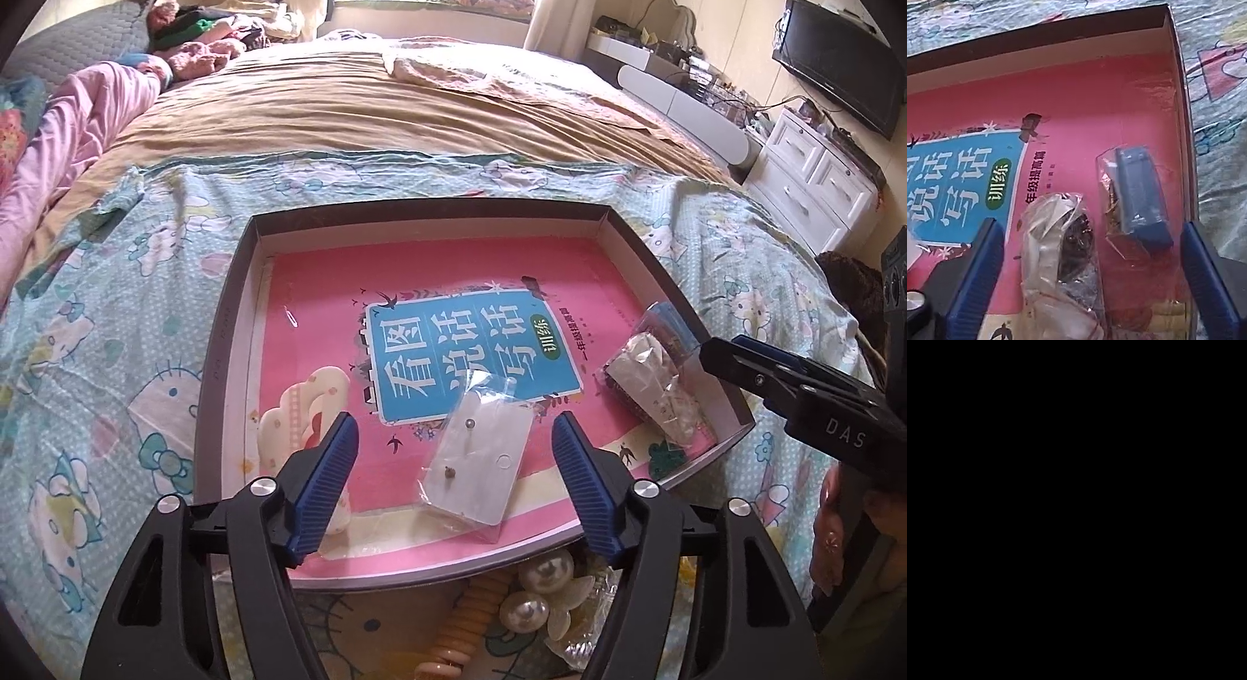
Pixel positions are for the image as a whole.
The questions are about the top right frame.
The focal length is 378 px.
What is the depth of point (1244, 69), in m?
0.220
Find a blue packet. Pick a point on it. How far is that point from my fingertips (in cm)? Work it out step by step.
Where the fingertips would meet: at (1095, 238), depth ≈ 12.9 cm
Blue packet: at (1142, 194), depth ≈ 15.4 cm
Ahead = object depth − fingertip depth = 15.4 − 12.9 = 2.5 cm
Right of the fingertips ≈ 2.0 cm
Down from the fingertips ≈ -1.2 cm
Straight-line distance = √(ahead² + right² + down²) = √(2.5² + 2.0² + (-1.2)²) = 3.4 cm
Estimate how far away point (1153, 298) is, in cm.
15.5
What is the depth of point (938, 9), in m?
0.429
